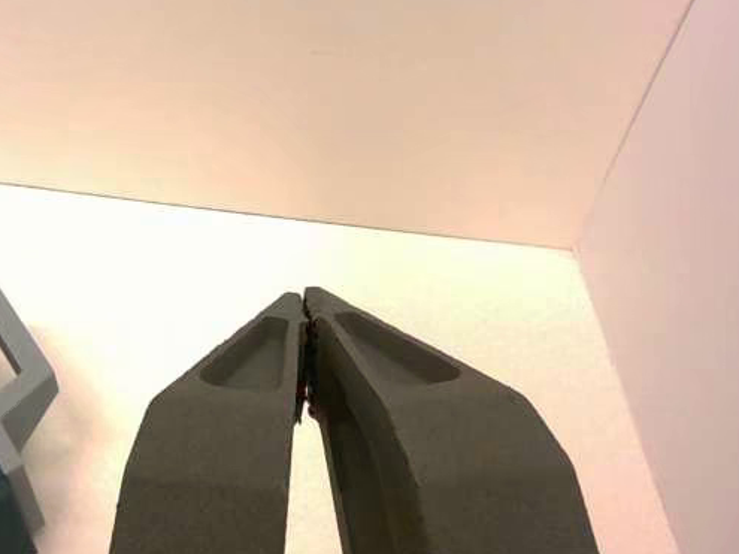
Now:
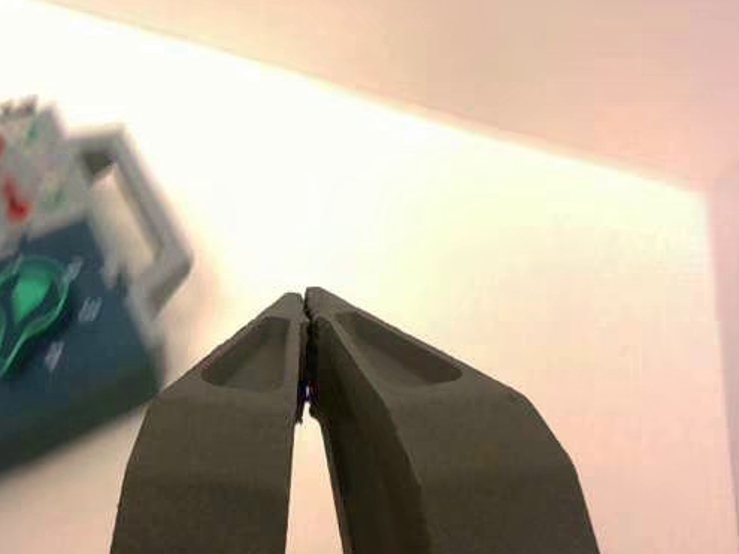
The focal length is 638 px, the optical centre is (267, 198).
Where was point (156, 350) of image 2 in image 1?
[19, 471]
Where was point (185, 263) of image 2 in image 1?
[52, 377]
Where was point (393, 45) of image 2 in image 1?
[253, 155]
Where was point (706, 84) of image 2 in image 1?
[535, 148]
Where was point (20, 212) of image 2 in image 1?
out of view
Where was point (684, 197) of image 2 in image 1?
[552, 261]
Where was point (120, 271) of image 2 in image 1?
out of view
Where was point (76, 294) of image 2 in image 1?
out of view
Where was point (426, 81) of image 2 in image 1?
[291, 186]
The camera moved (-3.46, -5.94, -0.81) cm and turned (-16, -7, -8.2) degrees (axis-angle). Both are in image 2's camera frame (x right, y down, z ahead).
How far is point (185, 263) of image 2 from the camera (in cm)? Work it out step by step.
In image 1: (52, 377)
Lens distortion: small
Corrected for the turn = (52, 377) rotated by (16, 7, 8.2) degrees = (132, 167)
Parallax in y = 167 − 263 = -96 px
Pixels from centre = 167 − 198 = -31 px
Depth = (focal length × move down − pixels from centre × move ahead) ÷ parallax = (638 × (-5.94) − (-31) × (-0.81)) ÷ (-96) = (-3789.72 − 25.11) ÷ (-96) = -3814.83 ÷ (-96) = 39.7 cm
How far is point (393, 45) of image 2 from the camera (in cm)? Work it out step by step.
In image 1: (253, 155)
Lens distortion: small
Corrected for the turn = (253, 155) rotated by (16, 7, 8.2) degrees = (353, -29)
Parallax in y = -29 − 45 = -74 px
Pixels from centre = -29 − 198 = -227 px
Depth = (focal length × move down − pixels from centre × move ahead) ÷ parallax = (638 × (-5.94) − (-227) × (-0.81)) ÷ (-74) = (-3789.72 − 183.87) ÷ (-74) = -3973.59 ÷ (-74) = 53.7 cm
